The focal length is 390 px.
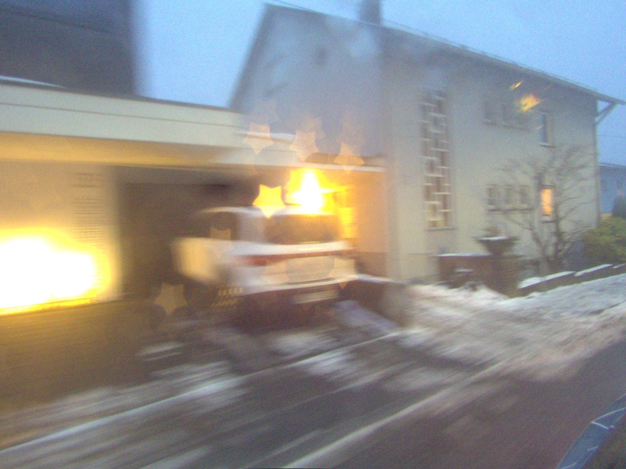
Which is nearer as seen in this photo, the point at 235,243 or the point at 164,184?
the point at 235,243

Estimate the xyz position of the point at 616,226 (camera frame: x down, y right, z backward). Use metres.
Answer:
(-0.28, 10.61, -14.19)

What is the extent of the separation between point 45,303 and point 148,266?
3137 millimetres

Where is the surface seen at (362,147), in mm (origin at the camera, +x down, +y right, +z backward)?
(-2367, 1387, -11050)

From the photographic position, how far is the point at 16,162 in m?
5.88

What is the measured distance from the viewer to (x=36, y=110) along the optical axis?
14.5 ft

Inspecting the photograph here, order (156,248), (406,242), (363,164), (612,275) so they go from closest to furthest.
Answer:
1. (156,248)
2. (363,164)
3. (406,242)
4. (612,275)

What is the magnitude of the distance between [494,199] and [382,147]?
4.83 meters

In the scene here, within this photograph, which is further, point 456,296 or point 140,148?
point 456,296

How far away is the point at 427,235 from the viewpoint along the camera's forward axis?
36.7 ft

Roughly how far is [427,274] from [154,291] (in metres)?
7.30

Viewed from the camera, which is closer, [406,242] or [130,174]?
[130,174]

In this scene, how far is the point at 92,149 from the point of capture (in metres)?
5.54

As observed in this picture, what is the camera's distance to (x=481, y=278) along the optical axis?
884cm

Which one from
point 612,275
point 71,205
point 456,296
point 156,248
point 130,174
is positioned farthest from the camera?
point 612,275

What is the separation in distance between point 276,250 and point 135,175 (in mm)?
4692

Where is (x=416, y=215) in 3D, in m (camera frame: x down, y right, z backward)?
(-0.51, 2.84, -10.92)

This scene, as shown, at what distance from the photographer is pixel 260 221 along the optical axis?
5.24 metres

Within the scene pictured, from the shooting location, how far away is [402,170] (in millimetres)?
10648

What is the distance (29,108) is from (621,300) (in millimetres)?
10623

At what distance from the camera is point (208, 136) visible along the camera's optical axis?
5584 mm

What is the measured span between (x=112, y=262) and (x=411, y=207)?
759 cm

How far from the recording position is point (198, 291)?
23.5 feet
